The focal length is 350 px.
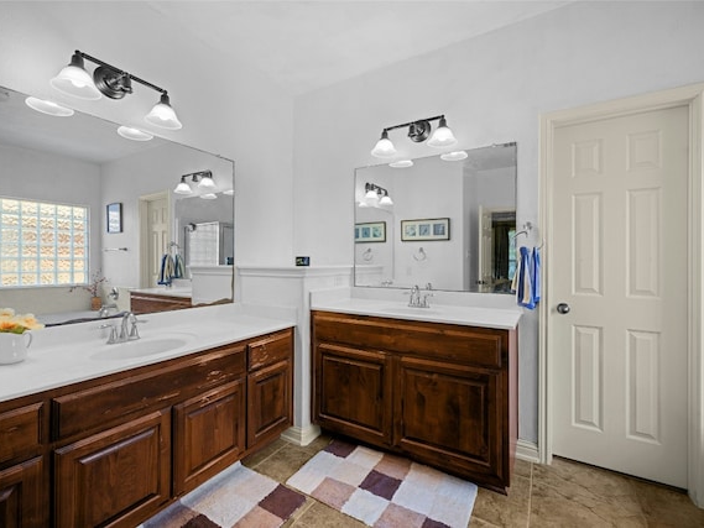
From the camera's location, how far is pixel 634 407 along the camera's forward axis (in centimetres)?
206

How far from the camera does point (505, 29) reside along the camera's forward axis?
7.57 feet

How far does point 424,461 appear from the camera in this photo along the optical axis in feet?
6.67

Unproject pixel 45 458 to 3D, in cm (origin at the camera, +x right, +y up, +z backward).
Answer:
(-106, -67, -116)

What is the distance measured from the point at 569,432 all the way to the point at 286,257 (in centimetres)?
239

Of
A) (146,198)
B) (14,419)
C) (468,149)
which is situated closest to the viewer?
(14,419)

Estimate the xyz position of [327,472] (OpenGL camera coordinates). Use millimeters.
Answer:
(-149, -1215, -2031)

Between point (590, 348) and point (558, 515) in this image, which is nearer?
point (558, 515)

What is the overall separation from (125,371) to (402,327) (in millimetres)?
1394

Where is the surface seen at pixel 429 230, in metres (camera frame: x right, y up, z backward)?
(0.56, 0.24, -2.58)

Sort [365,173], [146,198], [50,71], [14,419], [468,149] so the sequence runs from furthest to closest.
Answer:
[365,173] → [468,149] → [146,198] → [50,71] → [14,419]

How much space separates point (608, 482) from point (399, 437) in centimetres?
117

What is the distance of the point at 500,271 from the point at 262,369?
1625mm

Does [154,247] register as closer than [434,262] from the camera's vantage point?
Yes

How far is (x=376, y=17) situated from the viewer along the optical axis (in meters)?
2.22

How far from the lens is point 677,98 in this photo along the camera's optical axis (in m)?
1.88

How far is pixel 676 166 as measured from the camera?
195cm

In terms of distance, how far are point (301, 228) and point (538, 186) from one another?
188 centimetres

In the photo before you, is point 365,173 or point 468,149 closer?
point 468,149

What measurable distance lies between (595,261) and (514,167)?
75 centimetres

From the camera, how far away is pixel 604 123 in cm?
212

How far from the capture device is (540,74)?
7.26 ft

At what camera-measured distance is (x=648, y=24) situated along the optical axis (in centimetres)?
194
